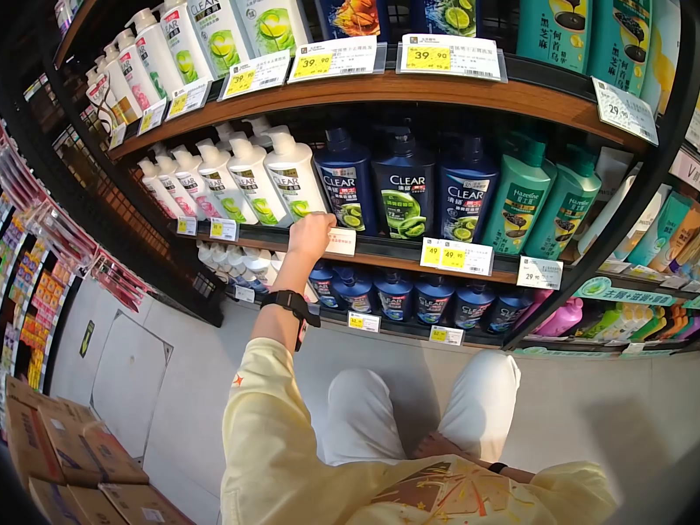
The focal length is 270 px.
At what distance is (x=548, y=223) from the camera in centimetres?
33.6

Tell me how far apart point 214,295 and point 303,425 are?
0.87 meters

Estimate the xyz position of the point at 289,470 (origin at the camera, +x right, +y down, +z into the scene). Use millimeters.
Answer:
(-51, 170, 166)

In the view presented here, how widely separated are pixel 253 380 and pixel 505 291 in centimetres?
53.8

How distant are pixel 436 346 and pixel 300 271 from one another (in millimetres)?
583

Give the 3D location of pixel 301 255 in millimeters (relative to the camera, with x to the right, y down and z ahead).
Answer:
(-72, -11, 395)

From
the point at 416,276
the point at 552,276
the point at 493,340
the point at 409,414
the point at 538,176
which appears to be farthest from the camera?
the point at 409,414

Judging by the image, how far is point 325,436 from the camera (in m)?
0.50

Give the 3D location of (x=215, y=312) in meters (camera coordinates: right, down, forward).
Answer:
(-0.528, 0.198, 0.948)

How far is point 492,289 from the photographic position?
54.7cm

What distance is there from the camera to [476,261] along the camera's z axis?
420 millimetres

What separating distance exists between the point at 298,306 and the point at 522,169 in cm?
34.7

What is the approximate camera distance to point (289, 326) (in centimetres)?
31.9

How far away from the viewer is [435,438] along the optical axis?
17.04 inches

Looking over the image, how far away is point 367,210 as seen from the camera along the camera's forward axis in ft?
1.50

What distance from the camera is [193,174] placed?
47.8 cm

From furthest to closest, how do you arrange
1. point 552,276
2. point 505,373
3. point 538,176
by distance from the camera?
1. point 505,373
2. point 552,276
3. point 538,176

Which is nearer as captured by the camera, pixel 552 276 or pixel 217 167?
pixel 552 276

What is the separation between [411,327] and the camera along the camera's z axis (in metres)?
0.75

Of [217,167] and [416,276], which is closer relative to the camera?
[217,167]

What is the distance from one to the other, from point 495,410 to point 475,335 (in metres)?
0.29

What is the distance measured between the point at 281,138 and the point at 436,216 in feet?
0.92

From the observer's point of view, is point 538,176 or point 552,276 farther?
point 552,276
